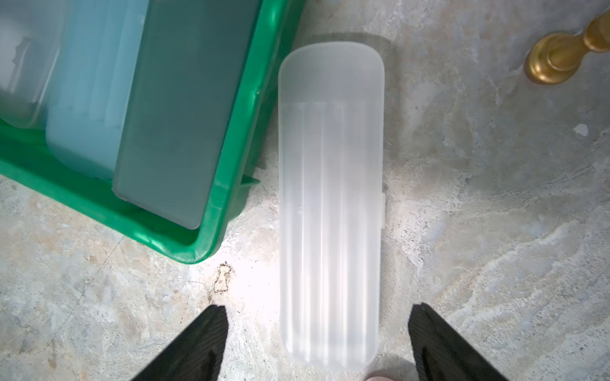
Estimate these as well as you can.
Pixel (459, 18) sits 15 cm from the camera.
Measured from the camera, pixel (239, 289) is 21 cm away.
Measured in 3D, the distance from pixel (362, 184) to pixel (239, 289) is 14 cm.
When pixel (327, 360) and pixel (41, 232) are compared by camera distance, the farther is pixel (41, 232).
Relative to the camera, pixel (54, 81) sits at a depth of 19 cm.
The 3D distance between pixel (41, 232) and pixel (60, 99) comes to 14 cm.
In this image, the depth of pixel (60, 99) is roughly 19 cm.
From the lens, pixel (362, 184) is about 18 cm away.
